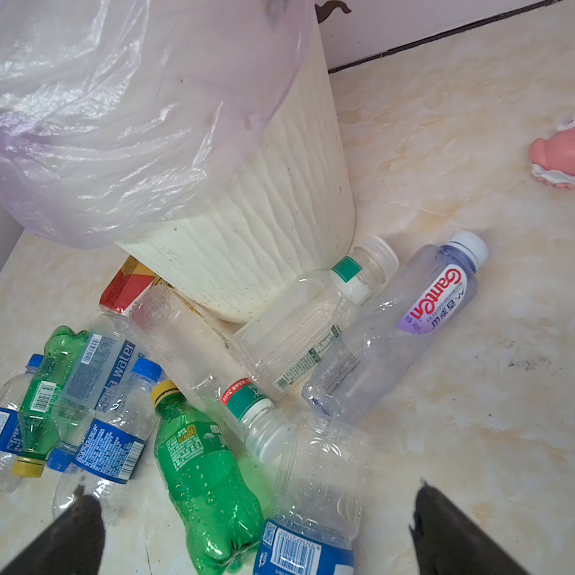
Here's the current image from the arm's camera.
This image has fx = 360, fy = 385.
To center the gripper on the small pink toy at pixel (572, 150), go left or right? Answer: Right.
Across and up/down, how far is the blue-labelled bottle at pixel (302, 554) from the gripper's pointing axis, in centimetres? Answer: 2.6cm to the right and 14.4cm down.
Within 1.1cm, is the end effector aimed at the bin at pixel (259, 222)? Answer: No.
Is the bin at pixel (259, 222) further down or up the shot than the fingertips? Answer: Up.
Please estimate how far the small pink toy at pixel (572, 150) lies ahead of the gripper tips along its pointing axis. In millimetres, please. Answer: About 260mm.
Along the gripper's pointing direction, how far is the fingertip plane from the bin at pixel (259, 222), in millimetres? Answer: About 204mm.
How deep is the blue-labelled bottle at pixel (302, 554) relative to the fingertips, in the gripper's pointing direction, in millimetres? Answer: About 76mm.
